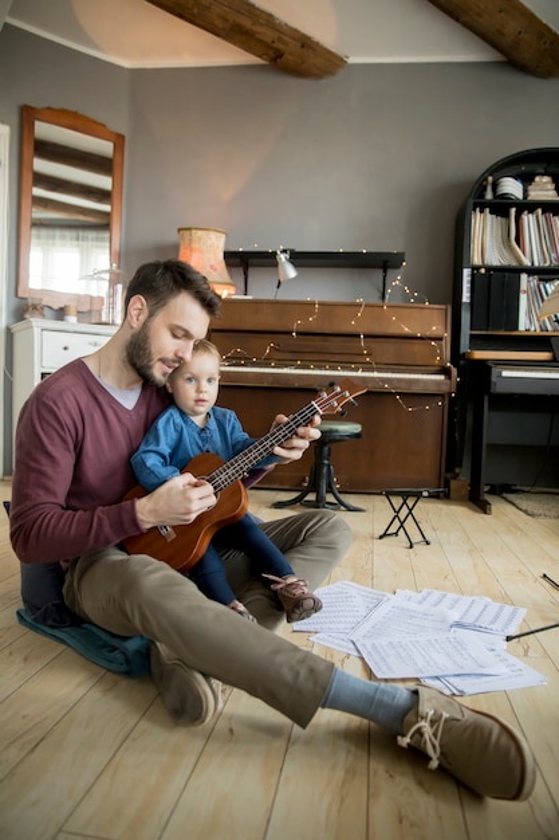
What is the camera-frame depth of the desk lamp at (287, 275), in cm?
384.4
